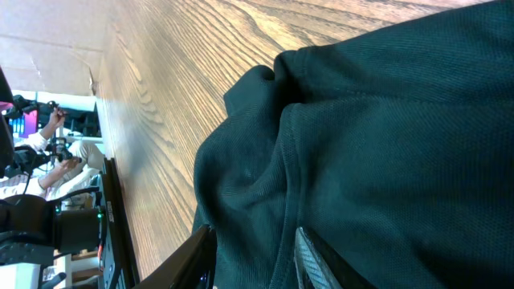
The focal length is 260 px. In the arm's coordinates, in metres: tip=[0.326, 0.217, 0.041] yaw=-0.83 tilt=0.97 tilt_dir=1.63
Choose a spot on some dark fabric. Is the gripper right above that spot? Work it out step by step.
Dark fabric: pixel (357, 152)
Going straight down, the gripper lands at: (326, 223)
Error right in the image ≈ 0.018 m
Error up in the image ≈ 0.033 m
Image right, in the arm's axes = (cos(yaw), sin(yaw)) = (cos(-0.83), sin(-0.83)) = (0.675, -0.738)
Image up, in the arm's axes = (-sin(yaw), cos(yaw)) = (0.738, 0.675)
Move = error right × image right + error up × image up = 0.018 × (0.675, -0.738) + 0.033 × (0.738, 0.675) = (0.037, 0.009) m
Goal = tip + move = (0.326, 0.217) + (0.037, 0.009) = (0.363, 0.226) m
Distance to move = √(0.037² + 0.009²) = 0.038 m
Lined up (within 0.02 m)? 0.038 ≥ 0.02, so no
